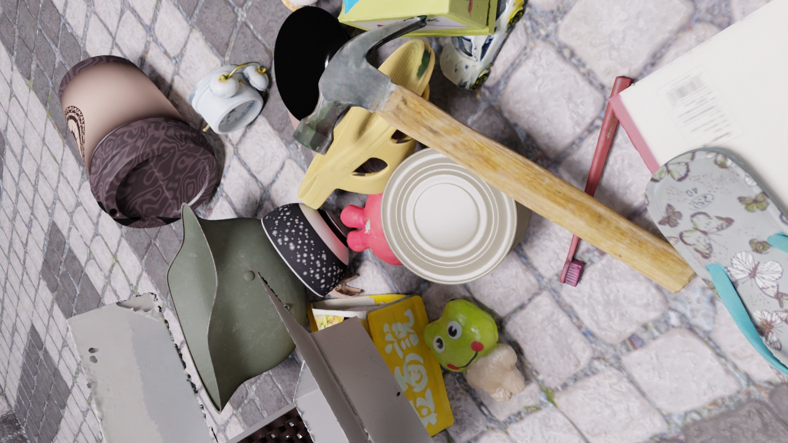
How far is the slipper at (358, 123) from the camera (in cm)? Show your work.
Edge pixels: (431, 46), (313, 208)
Real size across the view ≈ 20.4 cm
Size in the image = √((431 − 313)² + (208 − 46)²) = 200 px
Focal length ≈ 560 px
Depth = focal length × real size ÷ size in the image = 560 × 20.4 ÷ 200 = 57.1 cm
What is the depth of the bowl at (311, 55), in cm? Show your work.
Edge pixels: (336, 17), (289, 112)
Real size across the view ≈ 11.6 cm
Size in the image = √((336 − 289)² + (112 − 17)²) = 106 px
Depth = focal length × real size ÷ size in the image = 560 × 11.6 ÷ 106 = 61.3 cm
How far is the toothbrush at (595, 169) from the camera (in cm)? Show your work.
Edge pixels: (624, 76), (569, 285)
Real size across the view ≈ 18.5 cm
Size in the image = √((624 − 569)² + (285 − 76)²) = 216 px
Depth = focal length × real size ÷ size in the image = 560 × 18.5 ÷ 216 = 48.0 cm
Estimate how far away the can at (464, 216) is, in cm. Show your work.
Edge pixels: (386, 183), (504, 258)
Real size across the view ≈ 12.9 cm
Size in the image = √((504 − 386)² + (258 − 183)²) = 140 px
Depth = focal length × real size ÷ size in the image = 560 × 12.9 ÷ 140 = 51.6 cm
